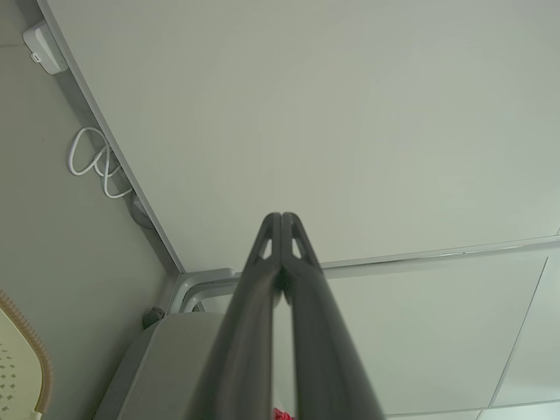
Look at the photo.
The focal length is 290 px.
Operator: Which one is deeper in the image, the spot at pixel (550, 349) or the spot at pixel (440, 196)?
Robot: spot at pixel (550, 349)
Operator: What is the depth separation between the spot at pixel (24, 324) and the spot at pixel (497, 54), the farther of the two? [inches] Roughly is fine. Leave out the unit.
Robot: 8
Operator: Range to the spot at pixel (360, 234)? [inches] Roughly is fine. Leave out the unit.
Robot: 33
Operator: Estimate the true distance between the spot at pixel (360, 234) and the spot at pixel (550, 349). [inches] Roughly is fine. Leave out the unit.
Robot: 41
Operator: Can you measure the spot at pixel (440, 196) to the spot at pixel (24, 324)? [inches] Roughly is fine. Leave out the unit.
Robot: 35
